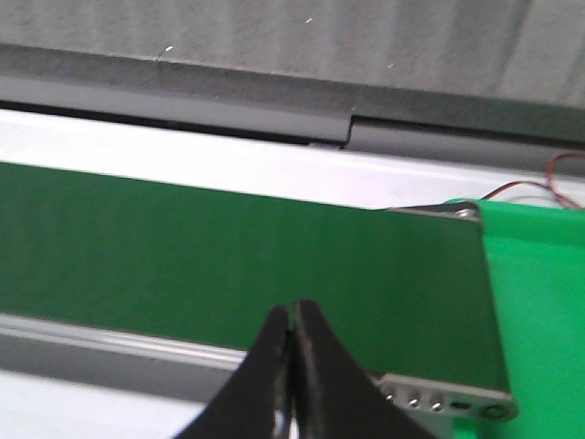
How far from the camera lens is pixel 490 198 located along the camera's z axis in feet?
1.640

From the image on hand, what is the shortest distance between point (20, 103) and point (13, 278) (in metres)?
0.345

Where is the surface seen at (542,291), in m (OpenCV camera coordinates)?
(0.215, 0.062, 0.410)

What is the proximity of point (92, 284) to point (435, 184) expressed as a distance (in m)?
0.360

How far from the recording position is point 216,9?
2.017ft

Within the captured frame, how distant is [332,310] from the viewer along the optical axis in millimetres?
320

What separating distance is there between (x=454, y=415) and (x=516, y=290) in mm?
167

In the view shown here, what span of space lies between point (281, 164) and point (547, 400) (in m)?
0.341

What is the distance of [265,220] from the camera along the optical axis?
0.382 metres

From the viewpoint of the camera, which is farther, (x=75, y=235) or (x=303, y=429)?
(x=75, y=235)

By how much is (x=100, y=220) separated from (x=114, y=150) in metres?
0.211

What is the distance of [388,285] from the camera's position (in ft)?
1.102

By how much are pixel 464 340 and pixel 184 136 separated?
41.3cm

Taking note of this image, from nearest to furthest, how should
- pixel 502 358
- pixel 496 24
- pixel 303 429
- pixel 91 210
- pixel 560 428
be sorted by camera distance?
1. pixel 303 429
2. pixel 502 358
3. pixel 560 428
4. pixel 91 210
5. pixel 496 24

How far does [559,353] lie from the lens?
14.30 inches

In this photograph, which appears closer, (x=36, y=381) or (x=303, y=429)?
(x=303, y=429)

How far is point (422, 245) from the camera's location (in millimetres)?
365

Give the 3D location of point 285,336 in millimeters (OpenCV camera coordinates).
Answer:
(-1, 23, 96)

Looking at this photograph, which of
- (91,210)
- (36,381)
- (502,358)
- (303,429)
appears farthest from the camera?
(91,210)

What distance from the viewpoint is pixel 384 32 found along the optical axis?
57.8 centimetres

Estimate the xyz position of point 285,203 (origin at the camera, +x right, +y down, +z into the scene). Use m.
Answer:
(-0.006, -0.013, 0.396)

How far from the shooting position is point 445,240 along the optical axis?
36.8cm

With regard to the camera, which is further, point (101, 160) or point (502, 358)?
point (101, 160)
